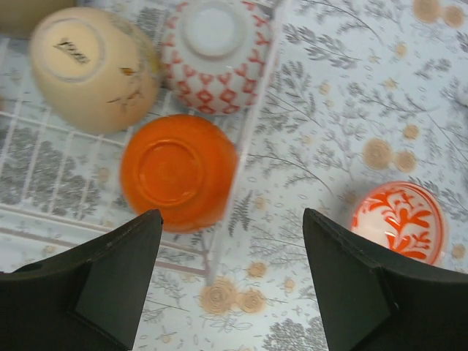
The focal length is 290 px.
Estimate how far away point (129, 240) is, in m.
0.104
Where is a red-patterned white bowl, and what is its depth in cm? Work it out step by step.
Position in the image: (215, 44)
Edge pixels: (161, 57), (266, 57)
Span in pixels = 266 − 161 = 105 px
True span ≈ 9.1 cm
Depth = focal length × true span / span in pixels = 290 × 9.1 / 105 = 25.1 cm
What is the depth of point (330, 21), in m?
0.353
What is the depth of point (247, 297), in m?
0.346
